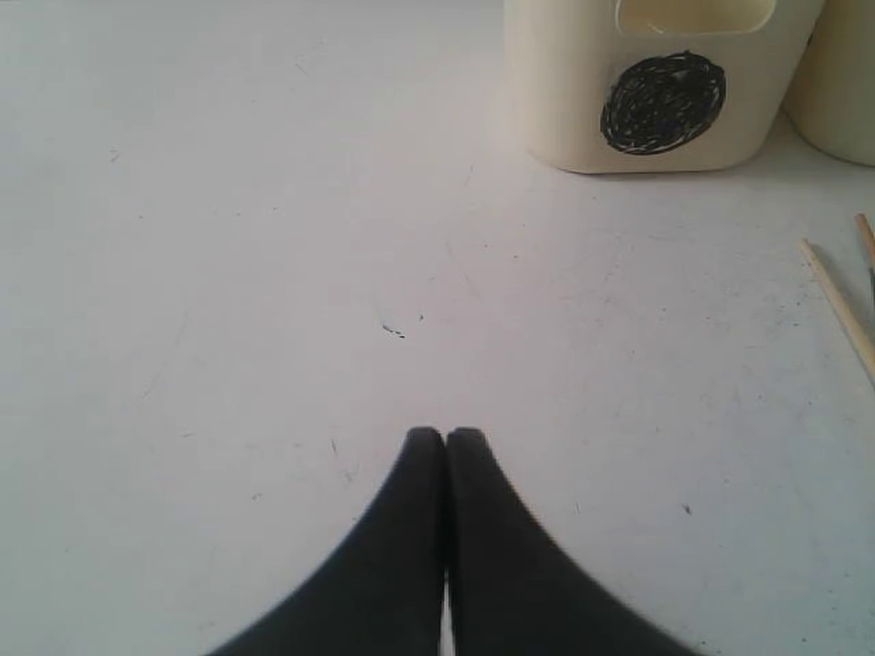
<question>What side-to-side motion aligns the claw with the circle bin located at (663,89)?</question>
<answer>Maybe 12.3 centimeters right.</answer>
<question>How far should the end effector advance along its axis to be level with the circle bin?</question>
<answer>The circle bin: 28.8 centimeters.</answer>
<question>gripper cam: up or down to line up with the circle bin?</question>
<answer>Up, in the camera frame.</answer>
